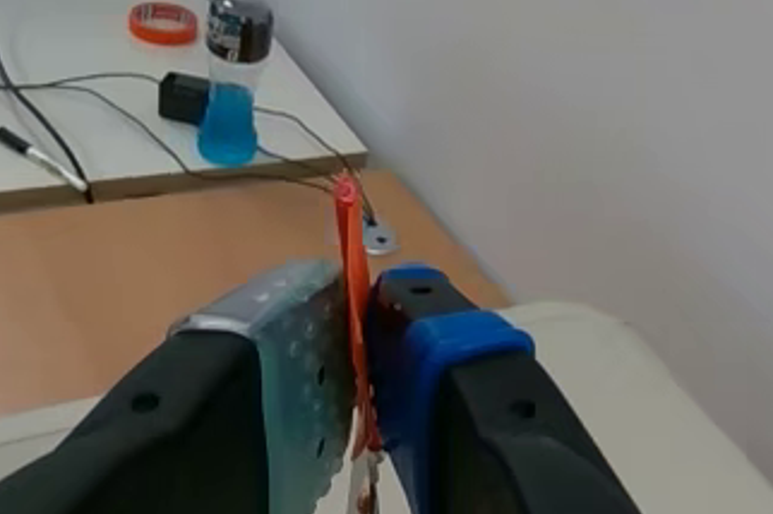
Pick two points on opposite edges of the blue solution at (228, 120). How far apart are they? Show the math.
True size ≈ 8.9 cm
Endpoints: (228, 85), (228, 164)
Size in the image = 164 − 85 = 79 px
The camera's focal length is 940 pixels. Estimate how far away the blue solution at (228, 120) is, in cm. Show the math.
Distance = focal length × true size ÷ size in the image = 940 × 8.9 ÷ 79 = 105.9 cm
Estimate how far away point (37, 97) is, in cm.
108.1
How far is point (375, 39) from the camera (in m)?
1.154
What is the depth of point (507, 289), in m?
1.026
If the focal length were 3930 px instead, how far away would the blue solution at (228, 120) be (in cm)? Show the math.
Distance = focal length × true size ÷ size in the image = 3930 × 8.9 ÷ 79 = 442.7 cm
